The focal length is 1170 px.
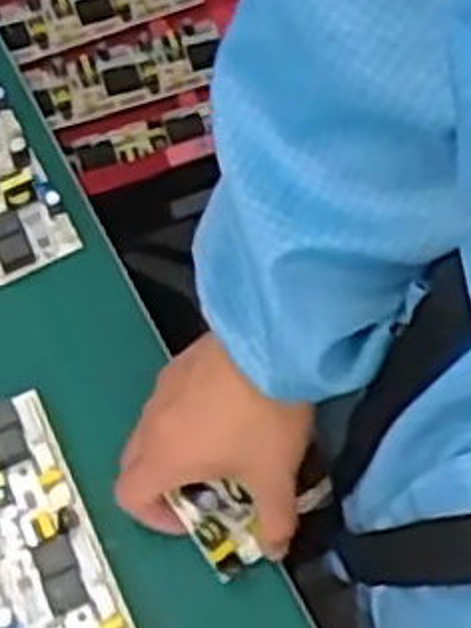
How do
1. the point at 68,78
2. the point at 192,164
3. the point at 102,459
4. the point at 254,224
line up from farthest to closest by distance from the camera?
the point at 68,78 → the point at 192,164 → the point at 102,459 → the point at 254,224

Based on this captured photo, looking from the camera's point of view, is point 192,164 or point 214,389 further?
point 192,164

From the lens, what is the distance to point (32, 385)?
66.6 cm

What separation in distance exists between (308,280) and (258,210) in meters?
0.035

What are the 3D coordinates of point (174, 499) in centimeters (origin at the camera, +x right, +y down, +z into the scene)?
(-3.1, 9.1, 60.1)

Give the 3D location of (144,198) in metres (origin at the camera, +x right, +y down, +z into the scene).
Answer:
(-0.071, -0.091, 0.913)

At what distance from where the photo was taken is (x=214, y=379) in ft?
1.873

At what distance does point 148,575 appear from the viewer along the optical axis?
2.068 feet

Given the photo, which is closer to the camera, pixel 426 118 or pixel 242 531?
pixel 426 118

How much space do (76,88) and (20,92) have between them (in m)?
0.335

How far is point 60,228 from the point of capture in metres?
0.694

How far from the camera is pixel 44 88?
3.395ft

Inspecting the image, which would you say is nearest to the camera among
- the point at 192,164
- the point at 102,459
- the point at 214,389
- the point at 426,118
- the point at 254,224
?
the point at 426,118

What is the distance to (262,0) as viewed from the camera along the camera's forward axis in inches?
17.71

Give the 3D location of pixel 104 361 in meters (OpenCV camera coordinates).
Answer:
(-0.074, 0.027, 0.671)

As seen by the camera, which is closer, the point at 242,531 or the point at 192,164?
the point at 242,531

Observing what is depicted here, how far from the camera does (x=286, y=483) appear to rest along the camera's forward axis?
585mm

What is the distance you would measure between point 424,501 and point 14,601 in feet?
0.794

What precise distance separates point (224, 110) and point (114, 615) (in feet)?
0.907

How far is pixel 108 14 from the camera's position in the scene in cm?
107.3

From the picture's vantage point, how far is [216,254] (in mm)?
566

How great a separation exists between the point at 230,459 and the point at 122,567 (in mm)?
102

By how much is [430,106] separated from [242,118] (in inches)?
3.53
